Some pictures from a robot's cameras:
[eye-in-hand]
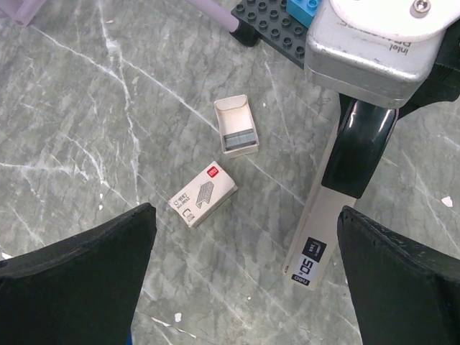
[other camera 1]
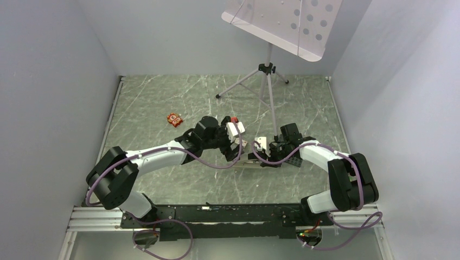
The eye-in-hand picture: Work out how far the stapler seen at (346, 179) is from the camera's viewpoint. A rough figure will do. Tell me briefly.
Looks like 18 centimeters.
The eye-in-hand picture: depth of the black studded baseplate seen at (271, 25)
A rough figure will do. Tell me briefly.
About 31 centimeters from the camera.
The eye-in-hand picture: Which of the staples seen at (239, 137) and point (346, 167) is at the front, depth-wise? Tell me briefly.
Point (346, 167) is closer.
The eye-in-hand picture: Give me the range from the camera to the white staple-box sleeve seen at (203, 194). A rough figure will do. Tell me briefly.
About 26 centimeters.
